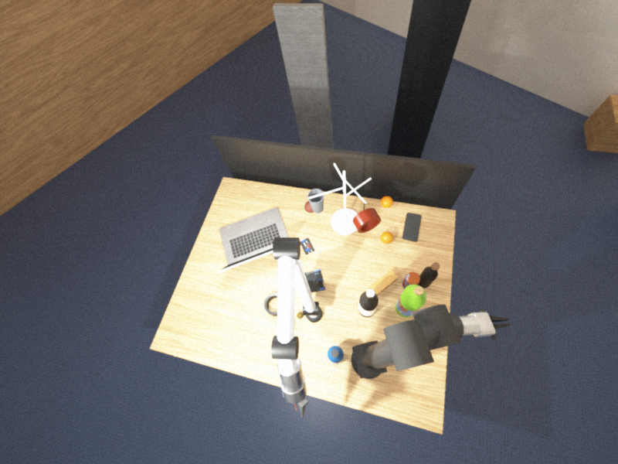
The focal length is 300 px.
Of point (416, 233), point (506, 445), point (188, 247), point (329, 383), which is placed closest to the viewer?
point (329, 383)

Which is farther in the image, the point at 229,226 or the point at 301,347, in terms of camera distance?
the point at 229,226

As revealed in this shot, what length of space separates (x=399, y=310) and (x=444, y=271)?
31.4 cm

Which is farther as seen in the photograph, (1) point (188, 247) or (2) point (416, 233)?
(1) point (188, 247)

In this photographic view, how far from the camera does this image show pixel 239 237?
162.5cm

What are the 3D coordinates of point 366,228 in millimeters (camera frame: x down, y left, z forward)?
(-14, -234, 1229)

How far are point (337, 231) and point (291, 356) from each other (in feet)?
2.878

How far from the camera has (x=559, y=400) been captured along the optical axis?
1.888 meters

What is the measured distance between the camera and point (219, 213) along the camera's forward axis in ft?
5.651

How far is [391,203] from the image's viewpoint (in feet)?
5.134

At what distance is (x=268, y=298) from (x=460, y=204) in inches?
75.46

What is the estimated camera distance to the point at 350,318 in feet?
4.552

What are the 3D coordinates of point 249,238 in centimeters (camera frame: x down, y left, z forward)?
(3.5, 31.5, 161.3)

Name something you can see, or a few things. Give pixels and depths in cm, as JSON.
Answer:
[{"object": "bottle", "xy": [368, 303], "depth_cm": 118.9}, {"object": "cup", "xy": [318, 205], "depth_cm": 132.0}]

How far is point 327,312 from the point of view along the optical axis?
141.2cm

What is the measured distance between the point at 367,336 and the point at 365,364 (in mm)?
225

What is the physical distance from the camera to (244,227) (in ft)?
5.403

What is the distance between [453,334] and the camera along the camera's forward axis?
894mm
